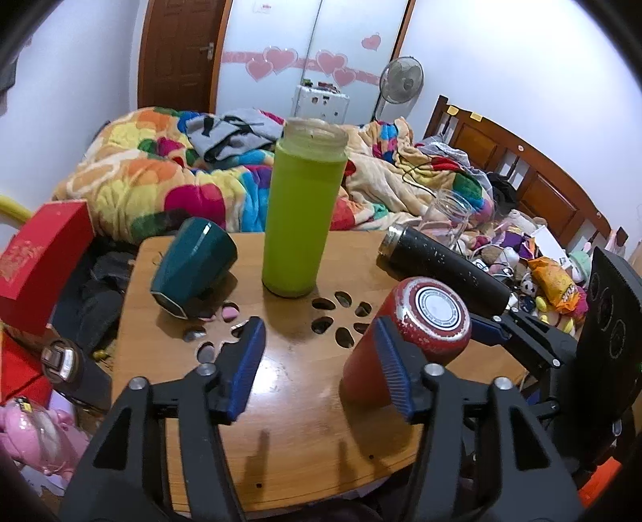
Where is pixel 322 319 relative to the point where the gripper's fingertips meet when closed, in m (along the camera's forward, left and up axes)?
(0.139, -0.001, -0.031)

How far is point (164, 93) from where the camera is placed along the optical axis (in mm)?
1710

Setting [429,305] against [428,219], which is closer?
[429,305]

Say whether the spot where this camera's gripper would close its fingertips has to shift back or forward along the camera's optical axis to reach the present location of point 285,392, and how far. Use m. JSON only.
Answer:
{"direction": "forward", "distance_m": 0.066}

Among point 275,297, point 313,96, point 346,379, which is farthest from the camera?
point 313,96

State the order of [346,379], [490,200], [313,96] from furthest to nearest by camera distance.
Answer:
[313,96] > [490,200] > [346,379]

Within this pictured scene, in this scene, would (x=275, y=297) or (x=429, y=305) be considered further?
(x=275, y=297)

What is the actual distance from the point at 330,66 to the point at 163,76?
5.494 feet

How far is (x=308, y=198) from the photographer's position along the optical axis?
0.647ft

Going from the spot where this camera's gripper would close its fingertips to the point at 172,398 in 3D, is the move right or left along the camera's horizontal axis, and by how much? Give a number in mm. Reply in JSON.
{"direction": "left", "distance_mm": 52}

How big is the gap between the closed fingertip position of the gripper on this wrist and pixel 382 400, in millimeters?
99

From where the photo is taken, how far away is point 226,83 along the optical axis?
1.50 meters

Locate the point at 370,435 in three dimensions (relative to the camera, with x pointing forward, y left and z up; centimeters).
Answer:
(17.8, -4.4, -15.7)

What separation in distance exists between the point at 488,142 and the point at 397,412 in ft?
4.99

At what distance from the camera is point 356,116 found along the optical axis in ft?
6.61

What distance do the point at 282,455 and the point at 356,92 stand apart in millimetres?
2409

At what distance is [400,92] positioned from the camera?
1.46 m

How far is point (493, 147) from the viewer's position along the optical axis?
1.06 m

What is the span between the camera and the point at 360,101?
1923 mm

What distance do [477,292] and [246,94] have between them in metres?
2.11

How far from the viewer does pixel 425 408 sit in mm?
63

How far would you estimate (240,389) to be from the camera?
0.08 metres

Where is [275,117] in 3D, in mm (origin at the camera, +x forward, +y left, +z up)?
(1013, 218, 671)

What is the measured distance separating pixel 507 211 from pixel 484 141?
0.54 metres

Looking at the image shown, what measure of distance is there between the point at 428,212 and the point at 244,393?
35.7cm

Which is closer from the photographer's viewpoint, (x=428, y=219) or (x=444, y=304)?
(x=444, y=304)

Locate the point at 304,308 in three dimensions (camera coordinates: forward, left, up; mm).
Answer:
(273, 19, -54)
